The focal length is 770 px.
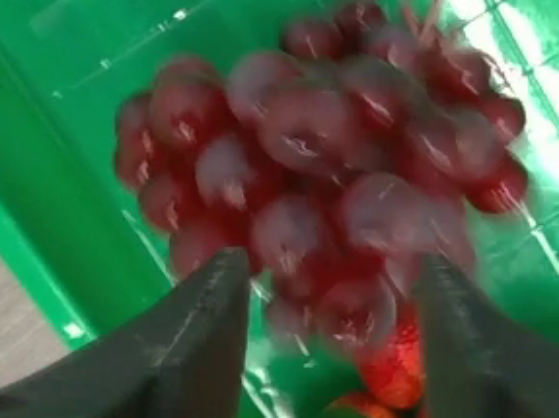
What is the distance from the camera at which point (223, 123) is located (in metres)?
0.210

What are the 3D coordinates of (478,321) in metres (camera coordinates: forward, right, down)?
(0.105, 0.028, 0.016)

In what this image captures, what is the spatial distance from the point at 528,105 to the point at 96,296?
0.543 ft

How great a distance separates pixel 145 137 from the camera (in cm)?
22.5

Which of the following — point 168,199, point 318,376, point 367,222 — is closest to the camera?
point 367,222

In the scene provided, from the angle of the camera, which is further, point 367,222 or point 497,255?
point 497,255

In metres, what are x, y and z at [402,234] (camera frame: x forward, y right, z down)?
(0.185, 0.030, 0.006)

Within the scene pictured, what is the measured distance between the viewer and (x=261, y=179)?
0.200 m

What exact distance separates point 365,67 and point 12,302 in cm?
18.0

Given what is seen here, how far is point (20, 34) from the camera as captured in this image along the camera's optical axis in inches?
10.87

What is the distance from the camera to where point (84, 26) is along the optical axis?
0.275 meters

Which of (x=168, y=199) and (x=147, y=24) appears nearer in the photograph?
(x=168, y=199)

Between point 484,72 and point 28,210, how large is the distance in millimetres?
147

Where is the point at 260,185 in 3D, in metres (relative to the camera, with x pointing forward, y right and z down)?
(0.199, -0.005, -0.006)

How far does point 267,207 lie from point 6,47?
0.135 m

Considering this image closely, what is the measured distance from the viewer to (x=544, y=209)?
0.282 metres

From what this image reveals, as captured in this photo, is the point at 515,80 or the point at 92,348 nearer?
the point at 92,348

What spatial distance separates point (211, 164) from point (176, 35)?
0.089 m

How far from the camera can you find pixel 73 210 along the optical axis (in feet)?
0.874

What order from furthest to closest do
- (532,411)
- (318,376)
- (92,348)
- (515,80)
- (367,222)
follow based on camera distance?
1. (318,376)
2. (515,80)
3. (367,222)
4. (92,348)
5. (532,411)

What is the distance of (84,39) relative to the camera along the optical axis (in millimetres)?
276

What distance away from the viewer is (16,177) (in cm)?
24.6

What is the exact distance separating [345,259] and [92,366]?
0.105 meters
